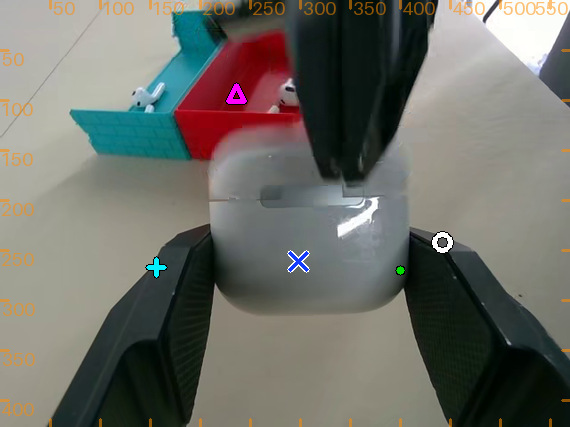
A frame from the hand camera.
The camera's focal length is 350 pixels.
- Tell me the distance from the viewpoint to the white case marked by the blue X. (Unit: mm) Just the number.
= 84
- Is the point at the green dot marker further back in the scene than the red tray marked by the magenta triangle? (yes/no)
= No
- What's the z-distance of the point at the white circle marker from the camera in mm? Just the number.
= 79
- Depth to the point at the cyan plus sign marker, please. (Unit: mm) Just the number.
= 71
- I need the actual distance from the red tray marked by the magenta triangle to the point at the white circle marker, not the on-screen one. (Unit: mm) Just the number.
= 262
